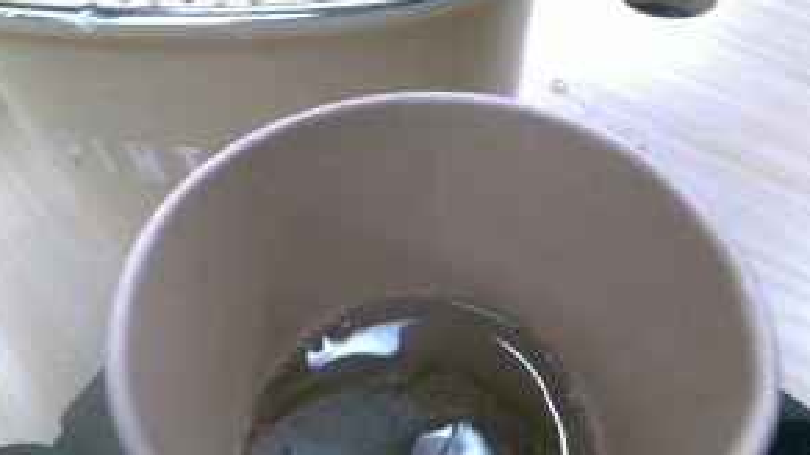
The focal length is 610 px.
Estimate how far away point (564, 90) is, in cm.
28.5
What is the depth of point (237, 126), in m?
0.117
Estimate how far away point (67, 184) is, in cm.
27.6
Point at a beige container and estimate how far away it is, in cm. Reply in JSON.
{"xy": [453, 195], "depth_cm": 10.0}
